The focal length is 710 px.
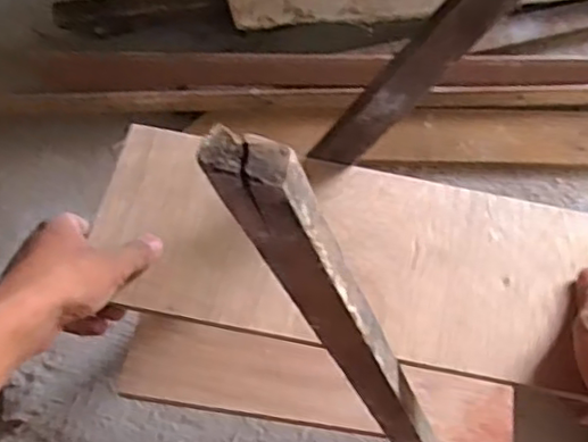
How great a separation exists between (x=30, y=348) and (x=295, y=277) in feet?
0.554

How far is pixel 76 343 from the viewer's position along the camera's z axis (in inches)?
33.27

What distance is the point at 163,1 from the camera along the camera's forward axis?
3.468ft

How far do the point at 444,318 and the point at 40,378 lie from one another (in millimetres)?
529

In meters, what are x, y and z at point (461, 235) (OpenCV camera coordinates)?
(0.129, 0.012, 0.541)

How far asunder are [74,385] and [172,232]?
15.18 inches

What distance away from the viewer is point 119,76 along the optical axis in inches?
41.32

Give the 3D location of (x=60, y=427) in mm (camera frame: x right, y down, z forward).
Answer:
(-266, 237, 800)

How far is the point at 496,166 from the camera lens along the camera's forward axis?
0.971 metres

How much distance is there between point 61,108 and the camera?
1000 millimetres

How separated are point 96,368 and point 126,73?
0.437 meters

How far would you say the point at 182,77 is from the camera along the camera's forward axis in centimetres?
104.3

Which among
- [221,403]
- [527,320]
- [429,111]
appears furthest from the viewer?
[429,111]

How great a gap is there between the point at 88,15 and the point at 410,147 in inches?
18.67

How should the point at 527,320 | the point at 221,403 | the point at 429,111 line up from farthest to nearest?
the point at 429,111, the point at 221,403, the point at 527,320

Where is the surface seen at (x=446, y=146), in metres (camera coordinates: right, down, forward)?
(0.208, -0.100, 0.970)

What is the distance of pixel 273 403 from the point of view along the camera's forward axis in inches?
26.52

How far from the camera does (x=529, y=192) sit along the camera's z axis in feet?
3.133

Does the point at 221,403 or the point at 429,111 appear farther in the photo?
the point at 429,111

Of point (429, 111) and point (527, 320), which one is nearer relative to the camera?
point (527, 320)

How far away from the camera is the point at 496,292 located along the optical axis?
20.40 inches

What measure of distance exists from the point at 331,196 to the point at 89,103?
538mm
